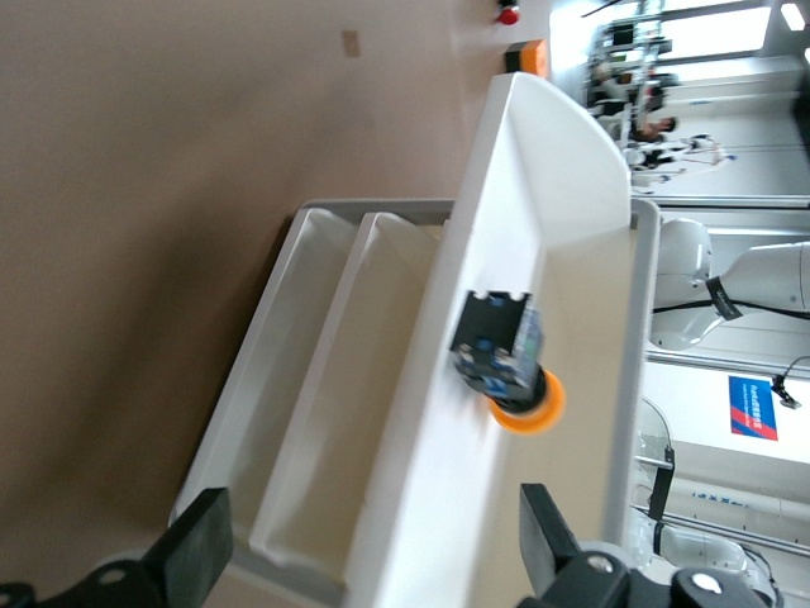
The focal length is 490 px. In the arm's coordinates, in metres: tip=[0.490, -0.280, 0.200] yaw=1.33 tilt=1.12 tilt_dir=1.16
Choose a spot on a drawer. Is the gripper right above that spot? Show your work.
Drawer: pixel (558, 203)
Going straight down, the gripper lands at: (33, 395)
Error right in the picture ≈ 0.201 m
Error up in the picture ≈ 0.088 m
Picture right, in the arm's axes = (cos(yaw), sin(yaw)) = (cos(1.33), sin(1.33)) = (0.238, 0.971)
Picture up, in the arm's axes = (-sin(yaw), cos(yaw)) = (-0.971, 0.238)
Move = error right × picture right + error up × picture up = 0.201 × (0.238, 0.971) + 0.088 × (-0.971, 0.238) = (-0.038, 0.216) m
New position = tip + move = (0.490, -0.280) + (-0.038, 0.216) = (0.452, -0.064) m
Distance to move = √((-0.038)² + 0.216²) = 0.219 m
Lined up (within 0.02 m)? 0.219 ≥ 0.02, so no
